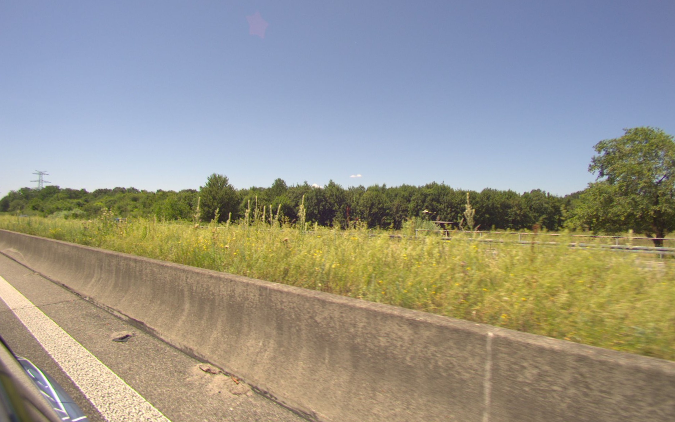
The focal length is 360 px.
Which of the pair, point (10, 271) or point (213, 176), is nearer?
point (10, 271)

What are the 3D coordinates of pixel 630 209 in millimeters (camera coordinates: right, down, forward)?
(26981, -135, 33198)

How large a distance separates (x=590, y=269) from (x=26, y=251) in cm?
1386

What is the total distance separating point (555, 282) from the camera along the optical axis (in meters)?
2.66

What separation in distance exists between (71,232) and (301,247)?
7203mm

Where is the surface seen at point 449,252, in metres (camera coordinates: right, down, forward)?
(1.25, 0.45, 4.00)

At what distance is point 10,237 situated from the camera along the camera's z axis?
42.9 feet

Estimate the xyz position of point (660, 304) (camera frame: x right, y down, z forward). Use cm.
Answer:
(209, 59, 234)

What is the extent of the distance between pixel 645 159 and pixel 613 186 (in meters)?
8.44

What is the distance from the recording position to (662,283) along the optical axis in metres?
2.38

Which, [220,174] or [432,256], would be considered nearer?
[432,256]

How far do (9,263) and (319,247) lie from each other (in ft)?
32.7

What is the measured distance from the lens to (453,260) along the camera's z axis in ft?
11.4

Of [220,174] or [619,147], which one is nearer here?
[619,147]

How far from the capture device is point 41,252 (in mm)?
9524

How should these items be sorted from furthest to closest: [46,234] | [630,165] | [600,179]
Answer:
[600,179] → [630,165] → [46,234]

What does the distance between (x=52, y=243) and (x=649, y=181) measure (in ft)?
147

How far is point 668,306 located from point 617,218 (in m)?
45.7

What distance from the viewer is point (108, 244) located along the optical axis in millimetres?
7205

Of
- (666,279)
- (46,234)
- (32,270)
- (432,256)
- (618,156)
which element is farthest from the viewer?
(618,156)

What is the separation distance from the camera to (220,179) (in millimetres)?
78792

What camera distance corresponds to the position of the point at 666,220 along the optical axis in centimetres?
3489

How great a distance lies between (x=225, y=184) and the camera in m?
77.2
